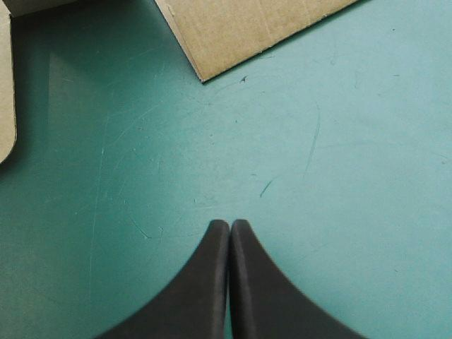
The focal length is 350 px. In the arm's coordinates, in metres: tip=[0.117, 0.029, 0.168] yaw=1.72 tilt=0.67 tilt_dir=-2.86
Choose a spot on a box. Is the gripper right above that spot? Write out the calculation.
Box: at (240, 29)
Spot straight below the gripper: (241, 252)
Gap right in the image ≈ -0.001 m
Gap up in the image ≈ 0.146 m
Image right, in the arm's axes = (cos(yaw), sin(yaw)) = (cos(1.72), sin(1.72)) = (-0.149, 0.989)
Image up, in the arm's axes = (-sin(yaw), cos(yaw)) = (-0.989, -0.149)
Move = gap right * image right + gap up * image up = -0.001 * (-0.149, 0.989) + 0.146 * (-0.989, -0.149) = (-0.144, -0.023) m
Goal = tip + move = (0.117, 0.029) + (-0.144, -0.023) = (-0.027, 0.006) m
Length of the move = sqrt((-0.144)^2 + (-0.023)^2) = 0.146 m
Lined up (within 0.02 m)? 0.146 >= 0.02, so no
